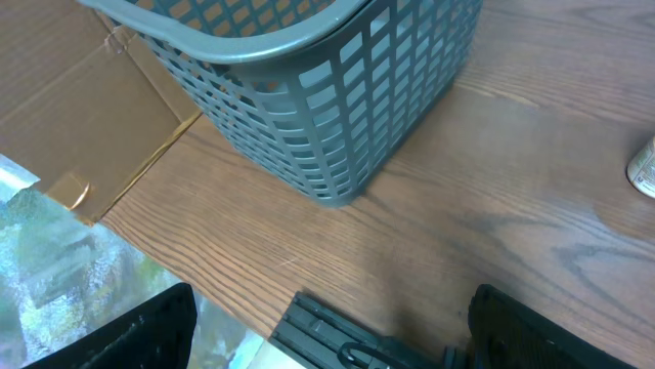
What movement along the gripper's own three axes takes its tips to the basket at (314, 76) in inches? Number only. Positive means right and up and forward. -0.4, 1.5, 6.6
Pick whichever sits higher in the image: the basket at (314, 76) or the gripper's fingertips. the basket at (314, 76)
